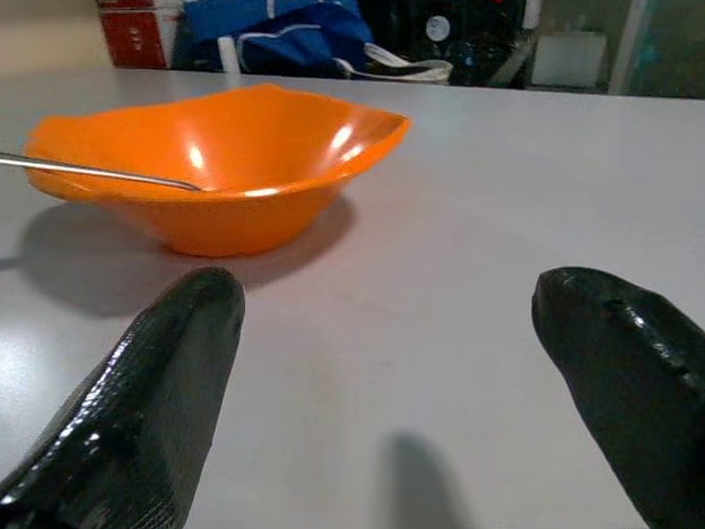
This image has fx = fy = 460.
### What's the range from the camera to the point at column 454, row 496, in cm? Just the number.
12.4

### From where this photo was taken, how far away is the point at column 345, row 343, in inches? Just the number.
7.1

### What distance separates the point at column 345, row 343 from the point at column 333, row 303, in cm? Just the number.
2.8

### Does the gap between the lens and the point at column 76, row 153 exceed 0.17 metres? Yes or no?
yes

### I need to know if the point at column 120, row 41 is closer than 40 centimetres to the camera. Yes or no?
no

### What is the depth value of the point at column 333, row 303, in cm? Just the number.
20.3

